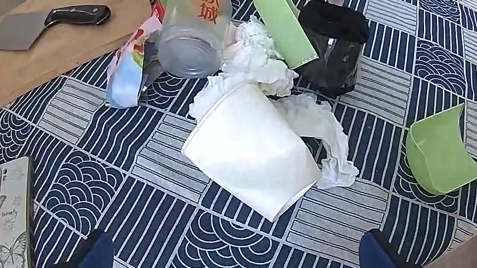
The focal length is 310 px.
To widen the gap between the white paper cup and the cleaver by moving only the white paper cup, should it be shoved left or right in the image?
Right
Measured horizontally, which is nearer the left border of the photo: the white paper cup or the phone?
The phone
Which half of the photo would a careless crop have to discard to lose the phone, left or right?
Left
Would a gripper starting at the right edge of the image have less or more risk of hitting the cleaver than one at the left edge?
Less
